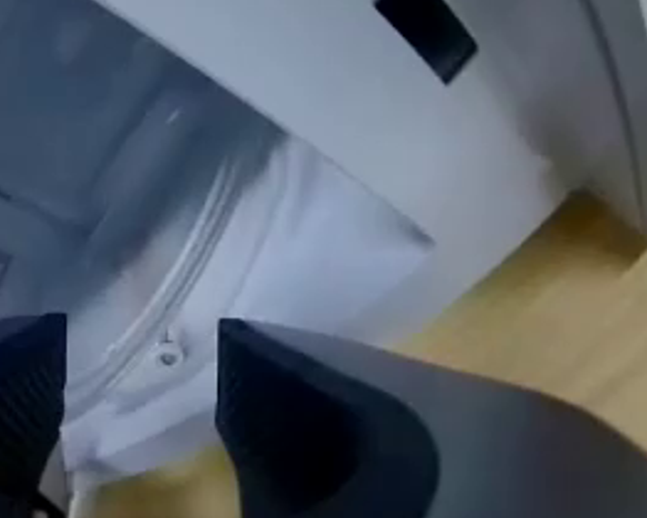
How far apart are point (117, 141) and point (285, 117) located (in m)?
0.319

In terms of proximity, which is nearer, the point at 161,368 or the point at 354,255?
the point at 354,255

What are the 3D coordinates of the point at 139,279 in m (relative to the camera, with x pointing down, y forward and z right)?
(0.018, 0.226, -0.114)

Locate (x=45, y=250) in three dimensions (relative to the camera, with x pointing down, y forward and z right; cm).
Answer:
(0.7, 31.4, -27.5)

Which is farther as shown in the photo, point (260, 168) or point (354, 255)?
point (260, 168)

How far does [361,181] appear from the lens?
0.265 ft

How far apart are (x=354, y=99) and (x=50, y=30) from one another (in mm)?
294

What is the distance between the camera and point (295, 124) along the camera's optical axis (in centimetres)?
6.5

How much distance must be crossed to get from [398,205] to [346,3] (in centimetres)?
4.7

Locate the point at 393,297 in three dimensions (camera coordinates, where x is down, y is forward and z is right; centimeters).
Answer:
(1.1, 11.6, 2.0)

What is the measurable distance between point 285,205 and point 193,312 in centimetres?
6.8

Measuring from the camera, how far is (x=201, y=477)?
0.633 feet

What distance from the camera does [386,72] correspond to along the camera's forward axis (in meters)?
0.064

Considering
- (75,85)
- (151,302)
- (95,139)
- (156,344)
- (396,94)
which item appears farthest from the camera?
(95,139)

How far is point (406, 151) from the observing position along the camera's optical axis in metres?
0.079

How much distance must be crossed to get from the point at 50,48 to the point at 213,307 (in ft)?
0.843

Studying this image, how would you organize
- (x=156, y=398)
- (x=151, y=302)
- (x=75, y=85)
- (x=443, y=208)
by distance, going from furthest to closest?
(x=75, y=85) → (x=151, y=302) → (x=156, y=398) → (x=443, y=208)

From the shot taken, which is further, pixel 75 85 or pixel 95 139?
pixel 95 139

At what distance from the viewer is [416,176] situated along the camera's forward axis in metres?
0.085

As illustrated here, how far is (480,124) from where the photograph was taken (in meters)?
0.081

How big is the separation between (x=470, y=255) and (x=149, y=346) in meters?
0.156

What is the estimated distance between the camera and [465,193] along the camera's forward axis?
9.4 cm

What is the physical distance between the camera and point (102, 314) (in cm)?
22.1
